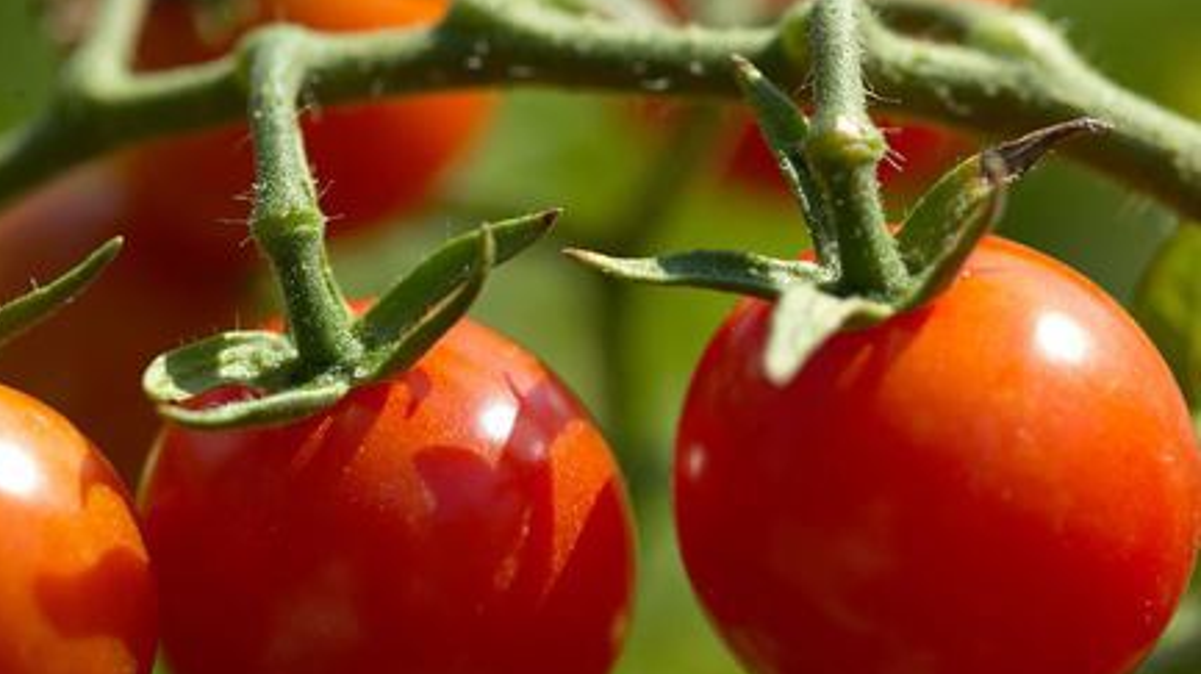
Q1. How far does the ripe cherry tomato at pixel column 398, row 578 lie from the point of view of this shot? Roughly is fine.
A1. Somewhere near 23 cm.

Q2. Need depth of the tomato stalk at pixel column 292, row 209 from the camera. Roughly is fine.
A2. Approximately 24 cm.

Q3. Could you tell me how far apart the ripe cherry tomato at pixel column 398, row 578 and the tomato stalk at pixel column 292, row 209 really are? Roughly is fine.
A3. 2 cm

